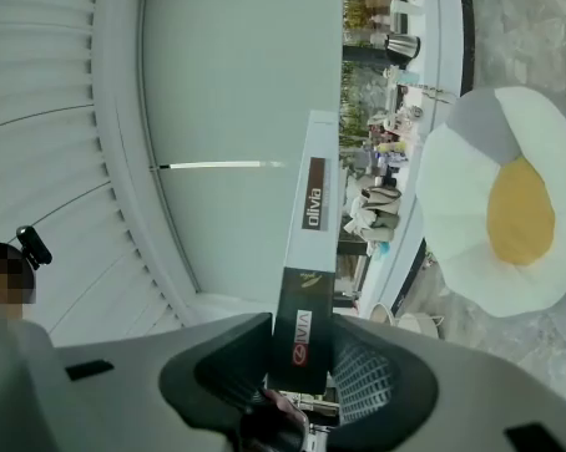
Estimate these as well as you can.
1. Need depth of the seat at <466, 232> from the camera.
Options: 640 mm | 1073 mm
640 mm
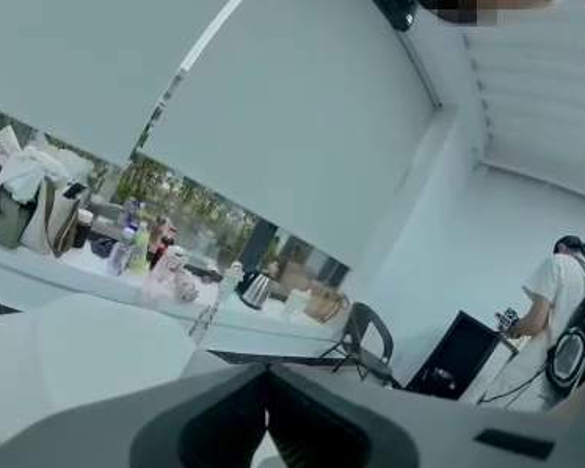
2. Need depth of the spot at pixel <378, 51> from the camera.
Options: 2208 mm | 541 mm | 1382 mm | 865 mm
1382 mm
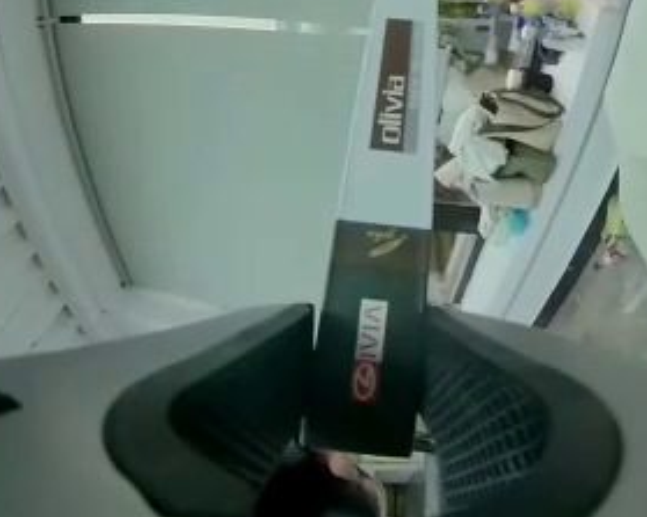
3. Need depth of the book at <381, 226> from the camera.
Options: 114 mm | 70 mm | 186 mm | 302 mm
114 mm
